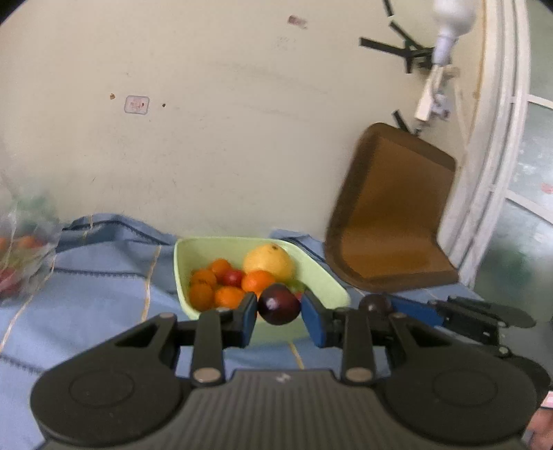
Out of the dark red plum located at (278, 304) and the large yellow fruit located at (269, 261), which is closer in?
The dark red plum is nearer the lens.
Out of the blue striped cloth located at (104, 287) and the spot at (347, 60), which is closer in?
The blue striped cloth located at (104, 287) is nearer the lens.
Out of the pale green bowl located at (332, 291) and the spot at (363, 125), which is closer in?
The pale green bowl located at (332, 291) is nearer the lens.
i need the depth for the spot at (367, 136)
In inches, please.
I'd estimate 15.3 in.
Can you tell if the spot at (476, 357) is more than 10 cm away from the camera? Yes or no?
No
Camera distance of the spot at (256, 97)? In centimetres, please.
32.3 cm or so.
